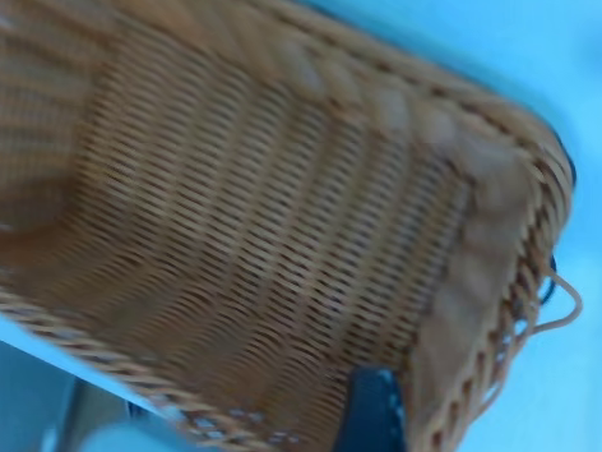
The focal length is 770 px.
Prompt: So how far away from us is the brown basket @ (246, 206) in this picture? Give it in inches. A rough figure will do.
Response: 18 inches, roughly.

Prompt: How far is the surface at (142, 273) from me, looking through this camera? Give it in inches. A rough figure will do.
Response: 18 inches from the camera.

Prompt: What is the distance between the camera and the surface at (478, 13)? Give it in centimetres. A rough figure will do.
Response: Looks like 40 centimetres.

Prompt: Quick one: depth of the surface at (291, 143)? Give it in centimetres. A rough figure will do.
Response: Roughly 44 centimetres.

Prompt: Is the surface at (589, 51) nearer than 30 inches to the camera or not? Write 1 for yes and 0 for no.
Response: 1

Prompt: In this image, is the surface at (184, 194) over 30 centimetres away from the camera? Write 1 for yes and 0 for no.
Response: 1

